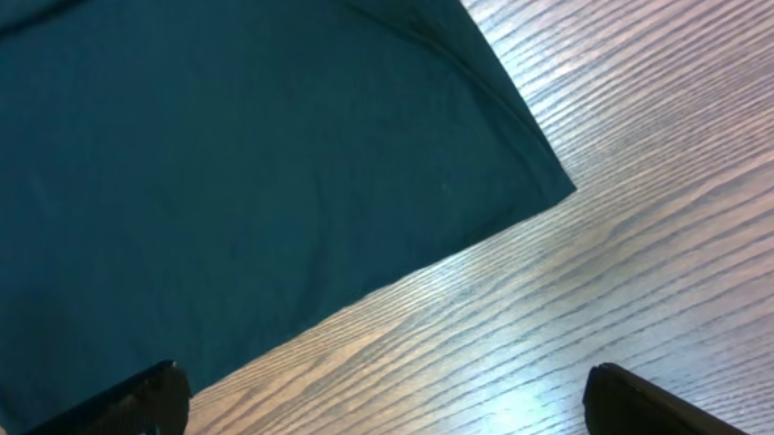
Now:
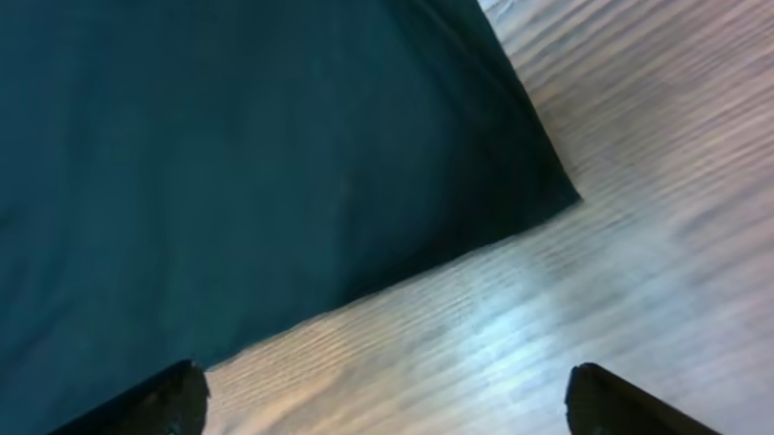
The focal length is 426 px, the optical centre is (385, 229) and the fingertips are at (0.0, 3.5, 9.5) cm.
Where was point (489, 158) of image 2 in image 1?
[518, 163]
